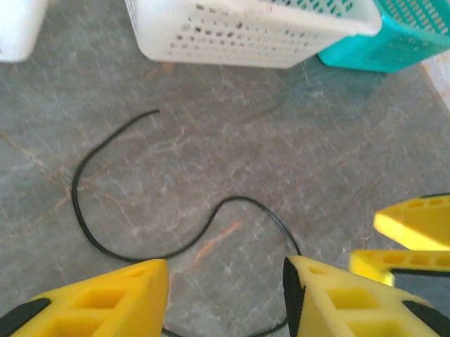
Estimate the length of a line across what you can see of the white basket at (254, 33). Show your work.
True size ≈ 22.6 cm
Opposite edges: (135, 34), (375, 34)
Size in pixels = 375 - 135 = 240 px
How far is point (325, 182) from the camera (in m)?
0.310
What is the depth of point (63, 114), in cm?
20.8
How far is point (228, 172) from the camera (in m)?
0.256
